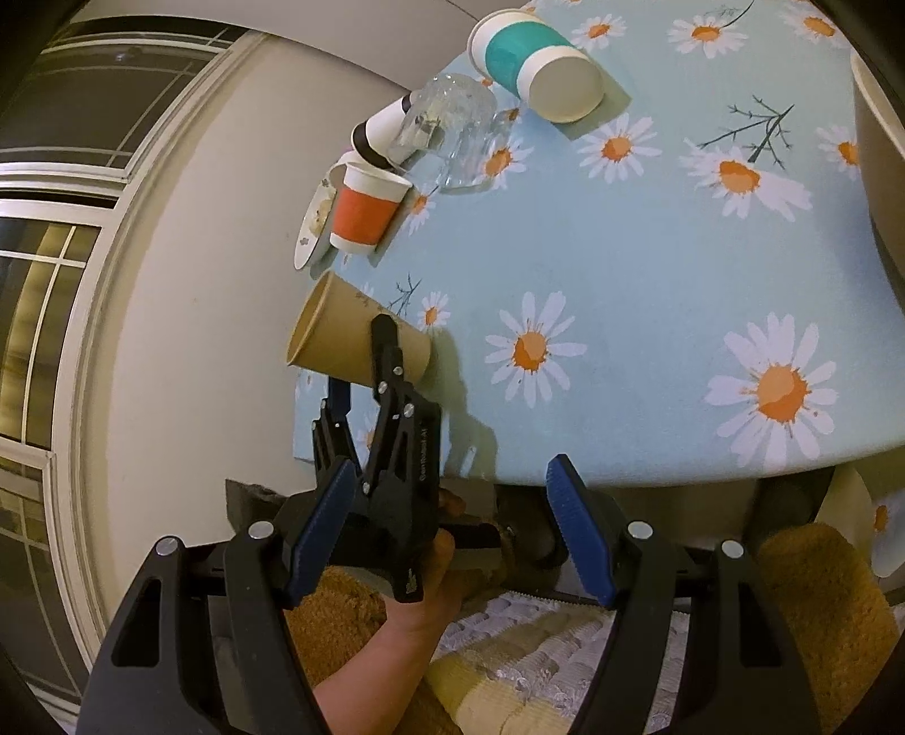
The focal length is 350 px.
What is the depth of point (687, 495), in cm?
42.5
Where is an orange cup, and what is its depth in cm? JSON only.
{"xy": [369, 200], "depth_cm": 31.2}
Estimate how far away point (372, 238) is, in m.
0.349
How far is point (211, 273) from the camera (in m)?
0.701
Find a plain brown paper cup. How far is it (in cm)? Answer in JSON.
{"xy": [331, 338], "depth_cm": 20.0}
